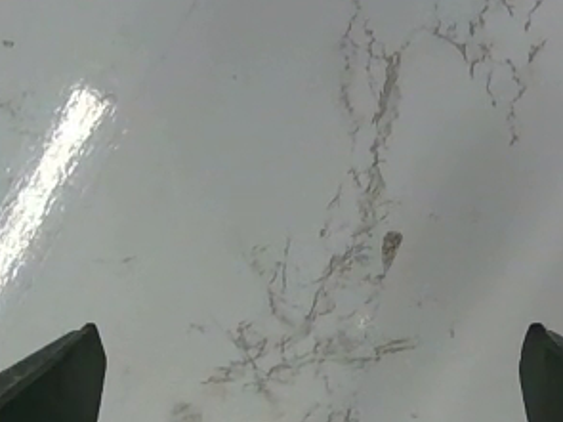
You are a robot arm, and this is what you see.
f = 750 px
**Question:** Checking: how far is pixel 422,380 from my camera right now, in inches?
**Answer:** 11.4 inches

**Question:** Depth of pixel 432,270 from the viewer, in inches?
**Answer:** 11.3 inches

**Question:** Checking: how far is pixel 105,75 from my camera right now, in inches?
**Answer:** 11.4 inches

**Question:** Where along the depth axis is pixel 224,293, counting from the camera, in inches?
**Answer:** 11.5 inches

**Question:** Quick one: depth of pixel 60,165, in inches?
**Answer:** 11.5 inches

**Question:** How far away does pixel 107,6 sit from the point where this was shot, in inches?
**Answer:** 11.3 inches

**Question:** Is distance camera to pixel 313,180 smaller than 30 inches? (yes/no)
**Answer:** yes

